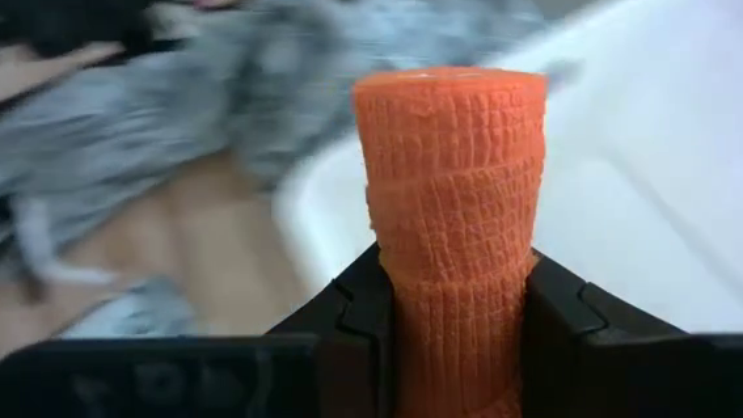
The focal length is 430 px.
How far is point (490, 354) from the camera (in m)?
0.078
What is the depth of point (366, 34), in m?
0.343
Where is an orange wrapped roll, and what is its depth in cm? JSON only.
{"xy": [451, 195], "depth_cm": 7.2}
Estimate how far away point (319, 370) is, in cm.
3.9
